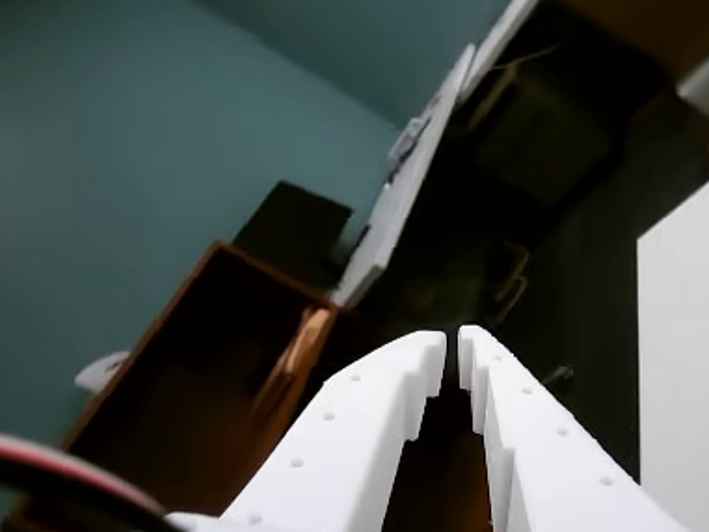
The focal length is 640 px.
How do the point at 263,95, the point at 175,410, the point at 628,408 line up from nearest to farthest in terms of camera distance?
the point at 628,408
the point at 175,410
the point at 263,95

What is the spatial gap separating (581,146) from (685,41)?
1.49m

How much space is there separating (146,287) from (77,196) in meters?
0.33

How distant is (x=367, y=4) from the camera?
2.35 m

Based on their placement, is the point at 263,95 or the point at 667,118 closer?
the point at 667,118

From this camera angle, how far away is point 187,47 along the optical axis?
2.41 metres

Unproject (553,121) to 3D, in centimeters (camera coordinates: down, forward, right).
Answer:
(-48.1, 209.3, 66.1)

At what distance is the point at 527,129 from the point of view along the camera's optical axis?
7.097 ft

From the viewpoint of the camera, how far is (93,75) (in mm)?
2169

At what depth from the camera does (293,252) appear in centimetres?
223.7

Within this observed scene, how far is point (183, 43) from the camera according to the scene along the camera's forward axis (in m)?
2.41

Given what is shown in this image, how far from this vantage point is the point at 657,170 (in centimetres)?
161.0

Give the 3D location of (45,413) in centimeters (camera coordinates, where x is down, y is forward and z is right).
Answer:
(36.0, 167.5, -74.8)

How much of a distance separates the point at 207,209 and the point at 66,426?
77.6cm

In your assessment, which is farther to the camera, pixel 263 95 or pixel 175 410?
pixel 263 95

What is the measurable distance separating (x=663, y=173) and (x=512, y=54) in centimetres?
75.6

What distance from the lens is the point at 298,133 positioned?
8.144 ft

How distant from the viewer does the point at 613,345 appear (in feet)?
4.65

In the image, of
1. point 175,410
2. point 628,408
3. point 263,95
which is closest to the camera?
point 628,408

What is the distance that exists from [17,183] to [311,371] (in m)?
0.96

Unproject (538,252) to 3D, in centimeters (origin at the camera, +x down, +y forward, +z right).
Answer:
(-4.7, 211.6, 61.6)

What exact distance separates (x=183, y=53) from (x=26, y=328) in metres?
1.14
